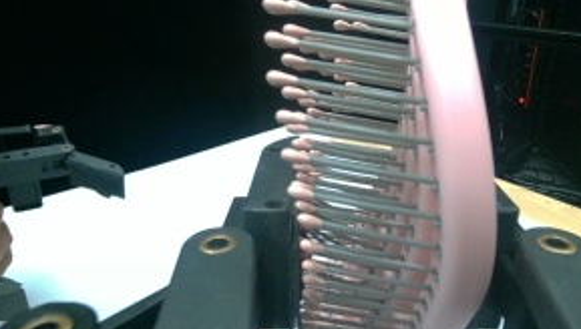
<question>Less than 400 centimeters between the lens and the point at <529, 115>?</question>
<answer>Yes</answer>
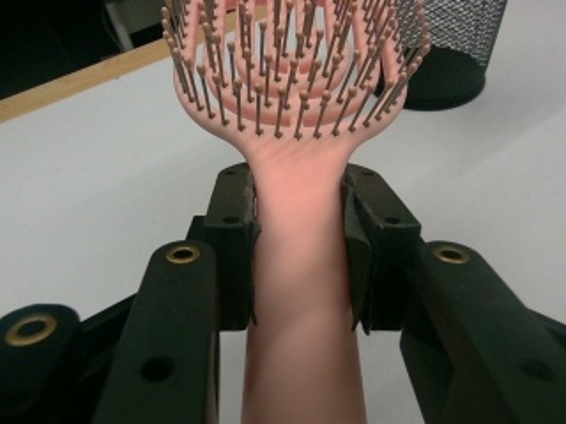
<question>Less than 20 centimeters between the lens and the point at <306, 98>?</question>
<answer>Yes</answer>
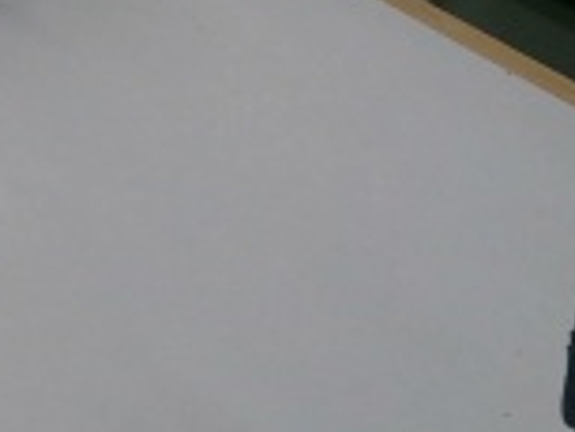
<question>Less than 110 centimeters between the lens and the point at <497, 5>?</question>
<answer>No</answer>
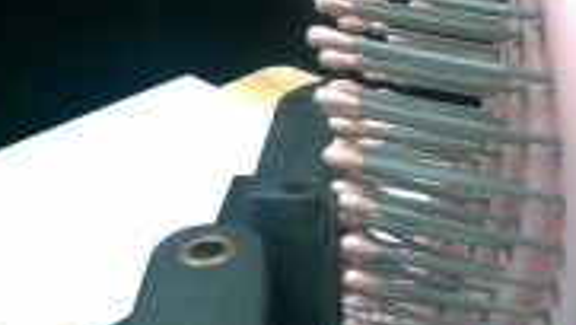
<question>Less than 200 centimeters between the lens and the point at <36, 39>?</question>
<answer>Yes</answer>
